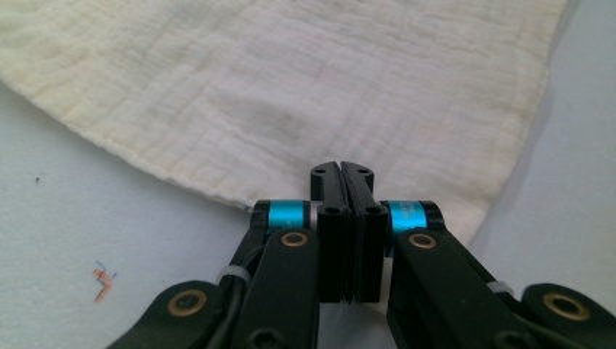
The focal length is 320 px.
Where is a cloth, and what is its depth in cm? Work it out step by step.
Position in the image: (291, 87)
Edges: (61, 122), (531, 122)
Span in the image = 531 - 61 = 470 px
Physical span ~ 19.9 cm
Depth = focal length * physical span / span in the image = 320 * 19.9 / 470 = 13.5 cm
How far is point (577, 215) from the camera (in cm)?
11.4
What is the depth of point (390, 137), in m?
0.115
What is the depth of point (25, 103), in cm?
14.3
